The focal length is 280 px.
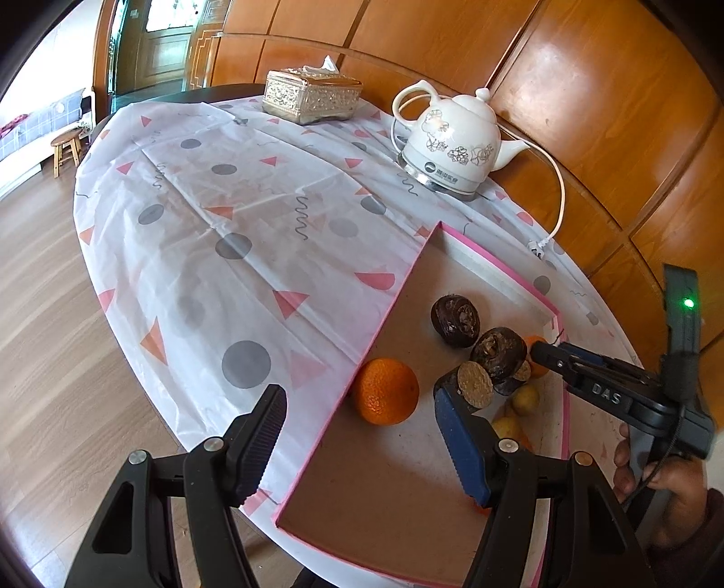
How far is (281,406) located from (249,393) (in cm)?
5.3

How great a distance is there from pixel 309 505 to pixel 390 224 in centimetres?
26.8

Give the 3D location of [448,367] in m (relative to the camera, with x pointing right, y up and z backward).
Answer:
(0.068, -0.040, -0.202)

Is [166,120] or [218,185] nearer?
[218,185]

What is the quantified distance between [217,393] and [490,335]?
192mm

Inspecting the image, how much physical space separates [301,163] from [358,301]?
217mm

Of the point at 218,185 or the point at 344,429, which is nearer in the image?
the point at 344,429

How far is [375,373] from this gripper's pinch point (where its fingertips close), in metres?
0.014

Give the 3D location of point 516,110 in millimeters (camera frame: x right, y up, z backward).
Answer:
(292, 380, -351)

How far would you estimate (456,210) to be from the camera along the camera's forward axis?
14.15 inches

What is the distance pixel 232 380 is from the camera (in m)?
0.147

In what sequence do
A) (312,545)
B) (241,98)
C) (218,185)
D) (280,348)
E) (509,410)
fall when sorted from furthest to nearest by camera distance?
(241,98) → (218,185) → (509,410) → (280,348) → (312,545)

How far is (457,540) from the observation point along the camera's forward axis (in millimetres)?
125

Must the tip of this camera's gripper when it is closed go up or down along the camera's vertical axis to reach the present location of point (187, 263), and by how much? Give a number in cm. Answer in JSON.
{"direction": "up", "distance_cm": 7.3}

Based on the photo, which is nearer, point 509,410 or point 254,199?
point 509,410

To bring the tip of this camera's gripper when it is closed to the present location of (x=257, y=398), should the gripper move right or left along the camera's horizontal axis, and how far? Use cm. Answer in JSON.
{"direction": "left", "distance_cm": 5.8}

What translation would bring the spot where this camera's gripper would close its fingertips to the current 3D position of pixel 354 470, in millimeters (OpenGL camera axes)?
(-2, -52, -7)

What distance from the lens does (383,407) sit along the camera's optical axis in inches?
5.30

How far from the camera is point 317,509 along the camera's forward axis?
11.8cm

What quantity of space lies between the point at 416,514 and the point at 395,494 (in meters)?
0.020

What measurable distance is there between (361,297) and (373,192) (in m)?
0.169

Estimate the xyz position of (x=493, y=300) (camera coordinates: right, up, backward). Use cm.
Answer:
(14.4, 1.4, -27.3)

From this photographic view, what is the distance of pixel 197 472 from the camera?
2.24 inches

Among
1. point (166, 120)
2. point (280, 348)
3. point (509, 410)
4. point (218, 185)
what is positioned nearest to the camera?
point (280, 348)

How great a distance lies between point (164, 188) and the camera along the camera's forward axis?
21.1 centimetres

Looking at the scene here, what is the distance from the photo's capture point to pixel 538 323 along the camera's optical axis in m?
0.284

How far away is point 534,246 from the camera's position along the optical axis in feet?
1.226
